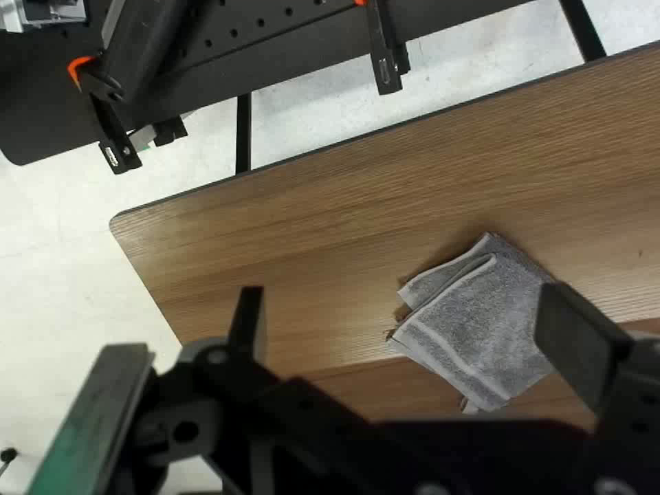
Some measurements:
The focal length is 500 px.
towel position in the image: (x=484, y=327)
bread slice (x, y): no bread slice in this image
